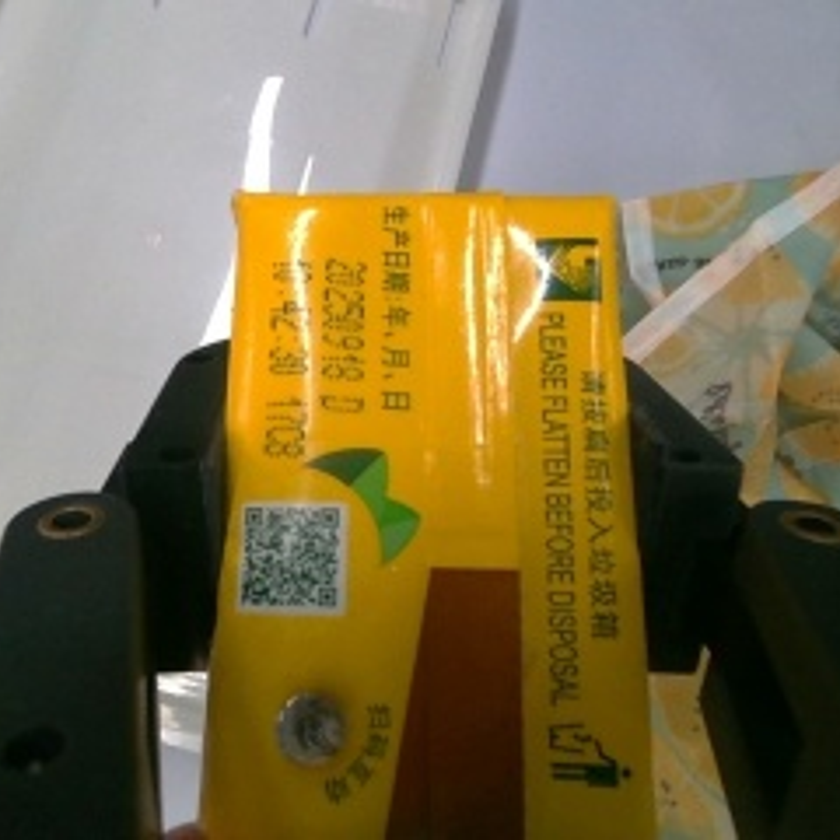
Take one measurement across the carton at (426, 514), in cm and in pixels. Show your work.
Physical size: about 4.5 cm
Endpoints: (225, 514), (635, 514)
Apparent size = 635 - 225 = 410 px
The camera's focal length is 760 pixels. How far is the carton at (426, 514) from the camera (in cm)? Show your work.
Depth = focal length * physical size / apparent size = 760 * 4.5 / 410 = 8.3 cm
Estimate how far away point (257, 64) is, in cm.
30.1
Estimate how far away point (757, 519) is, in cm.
7.7
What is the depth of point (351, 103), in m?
0.296
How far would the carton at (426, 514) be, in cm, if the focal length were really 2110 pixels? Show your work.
Depth = focal length * physical size / apparent size = 2110 * 4.5 / 410 = 23.2 cm
